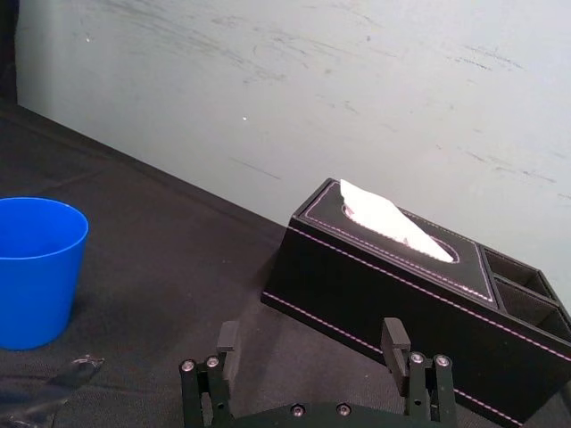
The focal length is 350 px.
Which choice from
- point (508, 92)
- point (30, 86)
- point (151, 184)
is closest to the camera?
point (151, 184)

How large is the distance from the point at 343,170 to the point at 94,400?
546 mm

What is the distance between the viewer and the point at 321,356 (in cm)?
29.4

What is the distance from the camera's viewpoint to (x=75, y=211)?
0.23m

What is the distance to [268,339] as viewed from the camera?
292 mm

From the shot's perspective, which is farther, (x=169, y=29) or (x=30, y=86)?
(x=30, y=86)

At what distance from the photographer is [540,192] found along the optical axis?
0.57 m

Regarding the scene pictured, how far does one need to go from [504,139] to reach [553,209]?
0.14 meters

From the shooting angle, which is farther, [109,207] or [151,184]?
[151,184]

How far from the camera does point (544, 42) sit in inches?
19.72

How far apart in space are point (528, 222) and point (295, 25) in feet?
1.71

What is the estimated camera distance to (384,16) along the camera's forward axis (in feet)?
1.82

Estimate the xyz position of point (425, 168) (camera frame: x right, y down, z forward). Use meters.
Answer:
(0.239, -0.091, 0.614)

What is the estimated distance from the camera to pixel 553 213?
573 millimetres

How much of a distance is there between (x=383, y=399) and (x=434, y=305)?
86 millimetres

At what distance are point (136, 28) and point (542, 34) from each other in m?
0.72

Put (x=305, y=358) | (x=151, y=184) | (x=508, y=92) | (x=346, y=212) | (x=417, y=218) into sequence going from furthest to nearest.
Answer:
(x=508, y=92)
(x=151, y=184)
(x=417, y=218)
(x=346, y=212)
(x=305, y=358)

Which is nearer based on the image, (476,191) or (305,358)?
(305,358)

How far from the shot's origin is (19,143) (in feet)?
1.43

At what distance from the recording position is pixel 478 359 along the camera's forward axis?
0.27m

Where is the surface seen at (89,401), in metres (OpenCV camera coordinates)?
(-0.118, 0.108, 0.207)

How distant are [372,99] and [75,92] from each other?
2.256 ft

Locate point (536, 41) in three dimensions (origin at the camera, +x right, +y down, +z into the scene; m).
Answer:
(0.358, -0.258, 0.503)
